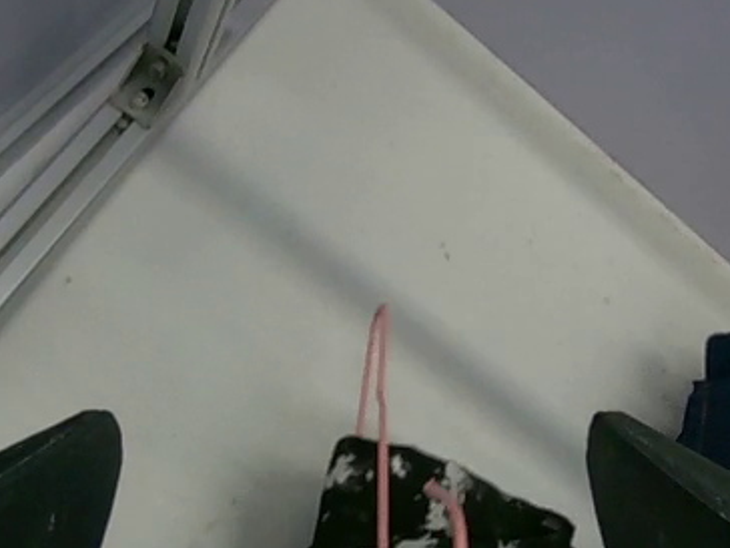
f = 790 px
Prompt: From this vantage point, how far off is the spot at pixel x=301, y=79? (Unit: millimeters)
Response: 704

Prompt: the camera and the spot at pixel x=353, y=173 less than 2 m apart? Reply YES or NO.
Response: YES

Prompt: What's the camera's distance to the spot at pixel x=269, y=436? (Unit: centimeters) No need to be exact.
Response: 56

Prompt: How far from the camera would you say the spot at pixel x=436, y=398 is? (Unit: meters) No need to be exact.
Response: 0.63

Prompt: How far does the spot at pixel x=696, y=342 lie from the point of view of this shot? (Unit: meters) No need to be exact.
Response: 0.78

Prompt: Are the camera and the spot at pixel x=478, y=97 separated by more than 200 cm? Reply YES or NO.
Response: NO

